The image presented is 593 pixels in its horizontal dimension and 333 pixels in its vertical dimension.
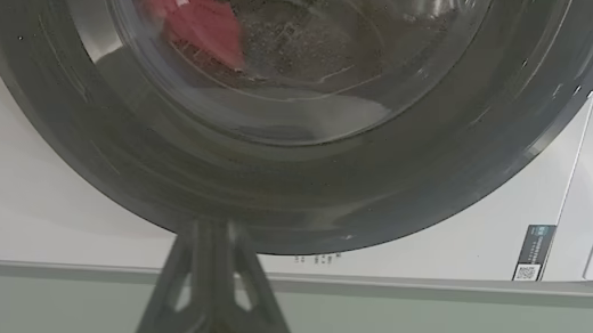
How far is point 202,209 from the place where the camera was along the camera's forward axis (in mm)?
521

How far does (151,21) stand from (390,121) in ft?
0.810

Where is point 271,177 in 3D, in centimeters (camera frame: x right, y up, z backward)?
(-2.3, -1.0, -52.8)

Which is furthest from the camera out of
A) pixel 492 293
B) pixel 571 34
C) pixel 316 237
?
pixel 492 293

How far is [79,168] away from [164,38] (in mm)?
152

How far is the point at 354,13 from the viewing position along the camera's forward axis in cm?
52.8

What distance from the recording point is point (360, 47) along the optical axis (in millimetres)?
534

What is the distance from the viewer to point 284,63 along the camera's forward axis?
0.565m

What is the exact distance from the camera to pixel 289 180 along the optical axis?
1.737ft

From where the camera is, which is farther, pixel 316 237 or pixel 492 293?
pixel 492 293

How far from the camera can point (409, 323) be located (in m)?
0.652

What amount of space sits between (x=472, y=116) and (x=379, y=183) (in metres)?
0.096

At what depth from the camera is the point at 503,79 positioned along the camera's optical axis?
476 mm

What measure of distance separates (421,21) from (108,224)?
0.366 metres

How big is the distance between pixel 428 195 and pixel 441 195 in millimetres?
12

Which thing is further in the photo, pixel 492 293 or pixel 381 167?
pixel 492 293

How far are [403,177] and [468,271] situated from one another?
152 millimetres

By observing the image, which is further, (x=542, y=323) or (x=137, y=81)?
(x=542, y=323)

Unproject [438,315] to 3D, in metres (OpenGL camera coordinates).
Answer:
(0.159, -0.168, -0.643)

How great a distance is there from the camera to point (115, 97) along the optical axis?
0.489m

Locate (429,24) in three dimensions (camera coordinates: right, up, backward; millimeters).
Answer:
(110, 119, -499)

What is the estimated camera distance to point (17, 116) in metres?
0.530

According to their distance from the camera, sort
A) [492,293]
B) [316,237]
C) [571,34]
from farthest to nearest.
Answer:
[492,293]
[316,237]
[571,34]
